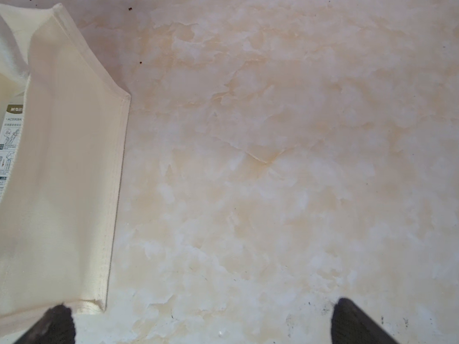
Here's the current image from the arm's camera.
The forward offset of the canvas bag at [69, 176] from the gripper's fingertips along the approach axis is 15.9 cm.
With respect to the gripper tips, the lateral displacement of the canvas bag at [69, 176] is 12.2 cm left.
